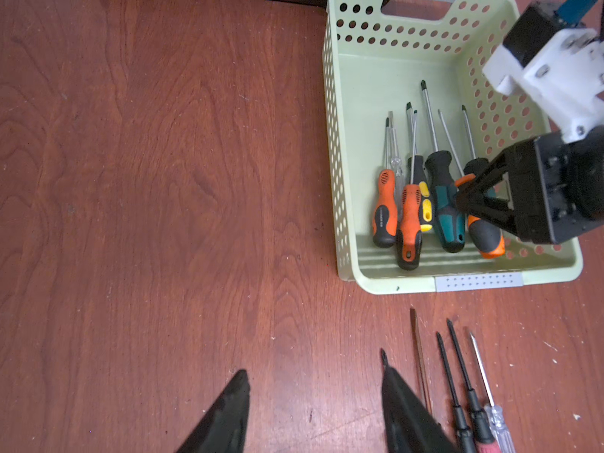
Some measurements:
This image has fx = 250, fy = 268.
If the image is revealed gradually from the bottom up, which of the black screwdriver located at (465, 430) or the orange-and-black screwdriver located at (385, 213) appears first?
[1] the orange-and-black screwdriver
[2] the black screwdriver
[2] the black screwdriver
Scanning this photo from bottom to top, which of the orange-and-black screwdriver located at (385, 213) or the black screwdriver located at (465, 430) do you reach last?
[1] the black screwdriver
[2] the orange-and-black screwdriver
[2] the orange-and-black screwdriver
